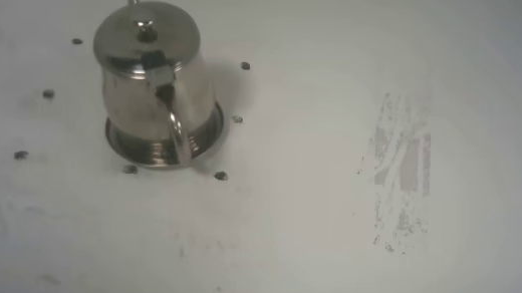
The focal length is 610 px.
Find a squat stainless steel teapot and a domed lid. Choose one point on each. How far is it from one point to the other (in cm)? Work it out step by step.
Squat stainless steel teapot: pixel (164, 111), depth ≈ 42.8 cm
Domed lid: pixel (142, 28), depth ≈ 41.8 cm
Gap in the image plane ≈ 5.6 cm
Depth gap = 42.8 - 41.8 = 1.0 cm
Total distance = √(gap in the image plane² + depth gap²) = √(5.6² + 1.0²) = 5.7 cm
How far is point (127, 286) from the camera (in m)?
0.412
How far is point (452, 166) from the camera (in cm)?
47.8
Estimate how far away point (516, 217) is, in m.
0.450
